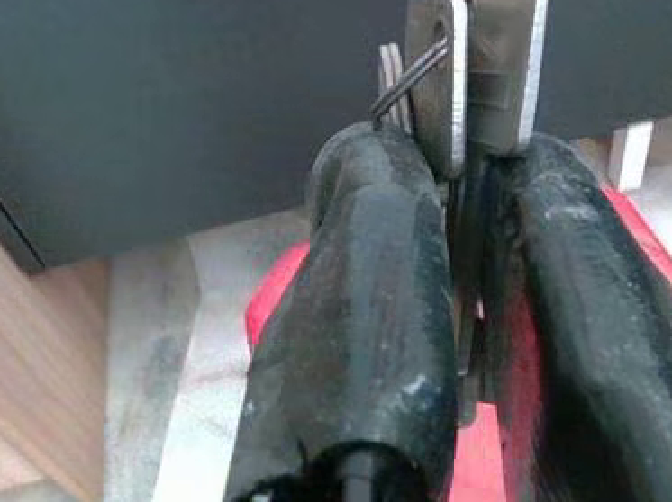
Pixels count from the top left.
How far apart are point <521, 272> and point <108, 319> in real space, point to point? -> I get 103 cm.
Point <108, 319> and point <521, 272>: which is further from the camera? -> Point <108, 319>, by depth.
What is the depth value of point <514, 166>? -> About 8 cm.
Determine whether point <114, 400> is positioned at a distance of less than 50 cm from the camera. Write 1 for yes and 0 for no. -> 0
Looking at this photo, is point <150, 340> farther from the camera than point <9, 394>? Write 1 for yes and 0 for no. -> 1
